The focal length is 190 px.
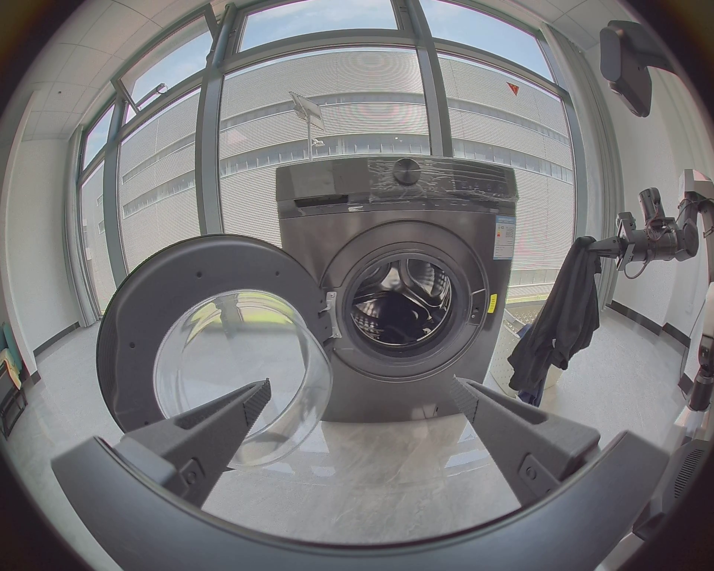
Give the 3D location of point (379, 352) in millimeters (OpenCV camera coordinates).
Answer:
(65, 191, 533)

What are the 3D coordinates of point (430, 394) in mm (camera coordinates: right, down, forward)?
(242, 359, 561)

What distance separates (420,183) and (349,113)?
1034mm

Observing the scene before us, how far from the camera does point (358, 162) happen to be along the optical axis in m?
0.37

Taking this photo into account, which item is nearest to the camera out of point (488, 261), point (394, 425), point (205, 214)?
point (488, 261)

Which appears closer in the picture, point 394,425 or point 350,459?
point 350,459

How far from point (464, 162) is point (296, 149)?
1068mm

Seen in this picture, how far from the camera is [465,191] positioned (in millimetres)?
368

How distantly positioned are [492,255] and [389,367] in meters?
0.41

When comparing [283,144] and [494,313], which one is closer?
[494,313]

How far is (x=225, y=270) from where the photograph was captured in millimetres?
245

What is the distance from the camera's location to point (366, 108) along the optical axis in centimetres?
92.8

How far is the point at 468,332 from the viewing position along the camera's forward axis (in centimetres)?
49.0

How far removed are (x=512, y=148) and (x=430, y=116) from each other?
670 mm

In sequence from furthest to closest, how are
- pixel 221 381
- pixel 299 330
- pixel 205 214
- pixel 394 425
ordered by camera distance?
pixel 205 214
pixel 394 425
pixel 299 330
pixel 221 381

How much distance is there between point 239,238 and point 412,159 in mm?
371

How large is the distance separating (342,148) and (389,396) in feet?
4.20

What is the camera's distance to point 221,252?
0.23 meters

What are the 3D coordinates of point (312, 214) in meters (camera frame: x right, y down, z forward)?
(-0.098, -0.159, 0.410)

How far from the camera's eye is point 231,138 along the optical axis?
0.97m

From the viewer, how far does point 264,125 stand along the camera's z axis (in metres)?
0.96

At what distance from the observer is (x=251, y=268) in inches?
10.99

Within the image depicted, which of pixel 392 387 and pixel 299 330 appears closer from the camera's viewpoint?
pixel 299 330
